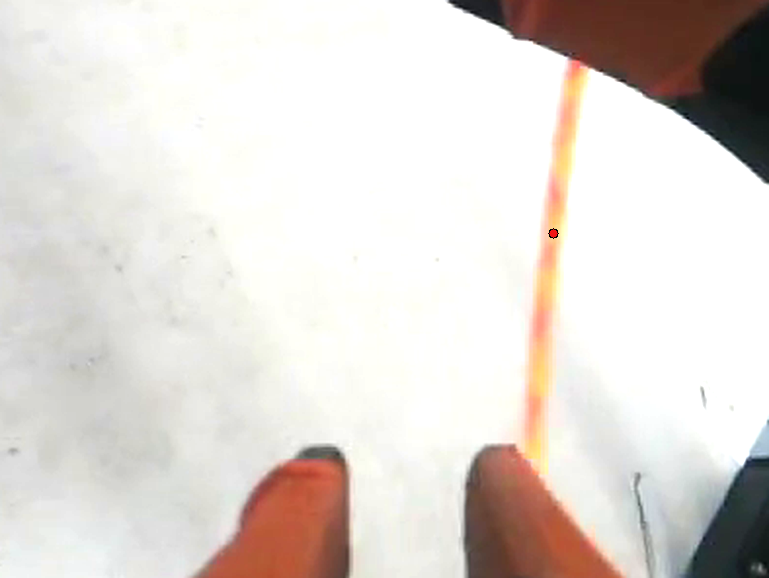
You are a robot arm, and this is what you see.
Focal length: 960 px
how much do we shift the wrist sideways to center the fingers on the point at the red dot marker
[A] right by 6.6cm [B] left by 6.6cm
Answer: [A] right by 6.6cm
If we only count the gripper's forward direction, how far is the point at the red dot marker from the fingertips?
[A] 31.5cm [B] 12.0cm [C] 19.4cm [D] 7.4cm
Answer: [A] 31.5cm
